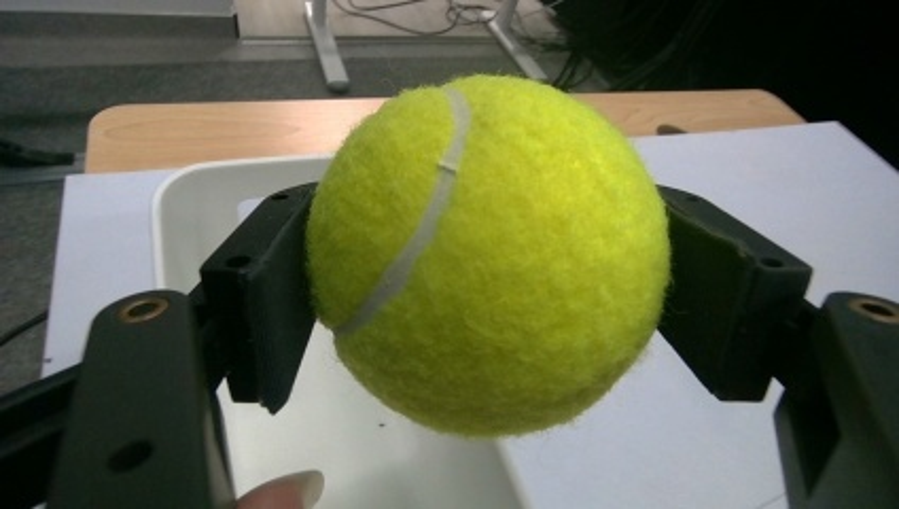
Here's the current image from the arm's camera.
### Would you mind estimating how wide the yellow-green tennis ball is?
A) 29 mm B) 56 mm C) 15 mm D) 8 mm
B

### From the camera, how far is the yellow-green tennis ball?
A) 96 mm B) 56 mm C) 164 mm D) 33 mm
B

